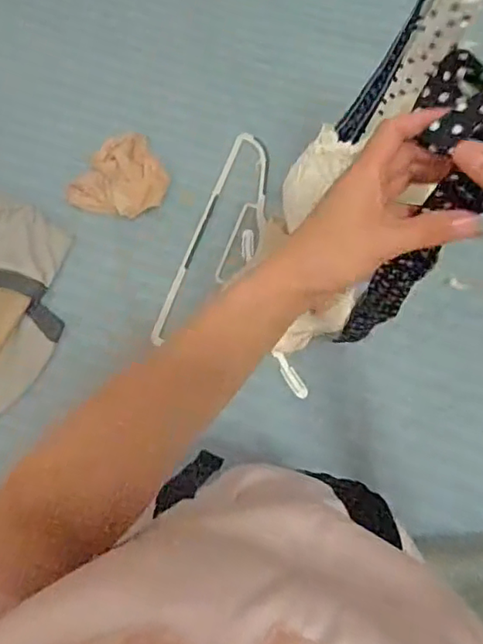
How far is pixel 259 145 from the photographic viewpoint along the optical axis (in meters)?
0.980

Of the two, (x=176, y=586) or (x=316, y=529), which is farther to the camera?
(x=316, y=529)

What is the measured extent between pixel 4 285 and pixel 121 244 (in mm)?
199

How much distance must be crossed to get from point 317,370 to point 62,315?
42.0 centimetres

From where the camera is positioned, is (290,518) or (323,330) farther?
(323,330)

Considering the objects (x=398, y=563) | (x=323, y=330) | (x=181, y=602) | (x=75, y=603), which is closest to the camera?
(x=75, y=603)

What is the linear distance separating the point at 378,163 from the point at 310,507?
0.239 metres

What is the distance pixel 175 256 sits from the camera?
952 mm

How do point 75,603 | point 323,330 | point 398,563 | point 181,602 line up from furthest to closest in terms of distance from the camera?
point 323,330, point 398,563, point 181,602, point 75,603

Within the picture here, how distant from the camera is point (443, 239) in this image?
32.8 cm

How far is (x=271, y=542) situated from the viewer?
0.365 meters

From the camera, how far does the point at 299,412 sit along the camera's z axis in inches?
34.80

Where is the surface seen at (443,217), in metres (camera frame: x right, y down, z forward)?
(0.119, -0.063, 0.327)

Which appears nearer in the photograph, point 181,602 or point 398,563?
point 181,602

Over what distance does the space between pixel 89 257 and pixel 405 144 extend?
687 millimetres

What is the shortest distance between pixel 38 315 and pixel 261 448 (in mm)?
410

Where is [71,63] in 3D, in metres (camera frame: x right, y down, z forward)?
(-0.356, -0.541, 1.068)

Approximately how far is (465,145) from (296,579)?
0.254 metres

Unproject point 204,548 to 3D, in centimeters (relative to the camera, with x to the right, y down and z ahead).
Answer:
(-2.2, 12.2, 34.3)

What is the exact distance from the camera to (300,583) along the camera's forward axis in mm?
332

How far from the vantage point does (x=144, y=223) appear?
941mm

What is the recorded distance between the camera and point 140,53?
107.2cm

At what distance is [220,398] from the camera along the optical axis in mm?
360
